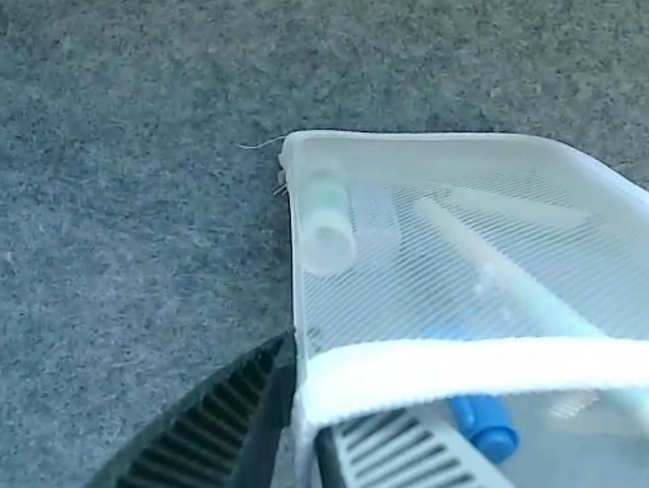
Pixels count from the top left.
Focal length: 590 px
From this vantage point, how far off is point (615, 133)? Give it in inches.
11.7 in.
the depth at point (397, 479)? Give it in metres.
0.091 m.
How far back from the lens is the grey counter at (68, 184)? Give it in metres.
0.290 m.
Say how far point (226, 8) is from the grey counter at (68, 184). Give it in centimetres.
12.0 cm.
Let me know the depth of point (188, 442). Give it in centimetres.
9.9 cm.
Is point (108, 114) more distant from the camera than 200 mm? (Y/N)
Y.
